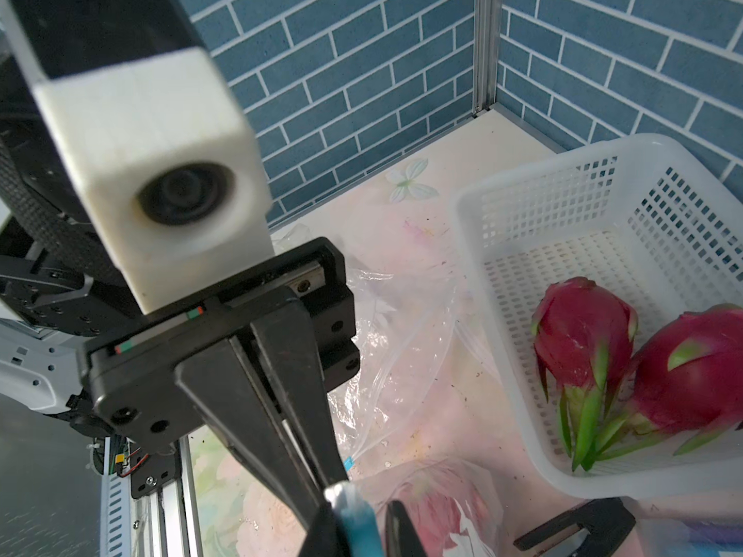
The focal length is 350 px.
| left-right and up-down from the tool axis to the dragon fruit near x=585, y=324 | Right by 22.5 cm and down by 6.8 cm |
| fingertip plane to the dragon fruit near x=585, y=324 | 23.9 cm |
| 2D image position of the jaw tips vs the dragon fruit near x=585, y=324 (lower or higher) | Lower |
